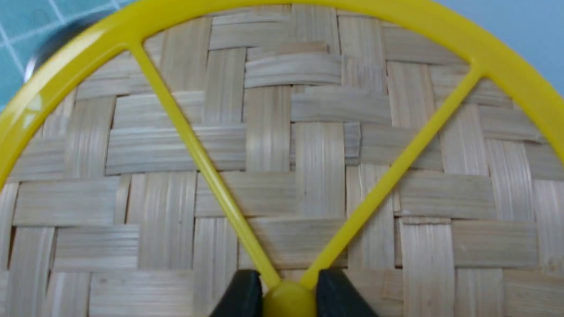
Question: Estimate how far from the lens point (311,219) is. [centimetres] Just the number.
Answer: 12.2

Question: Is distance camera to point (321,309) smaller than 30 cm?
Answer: Yes

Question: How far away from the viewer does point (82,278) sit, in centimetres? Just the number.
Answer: 12.3

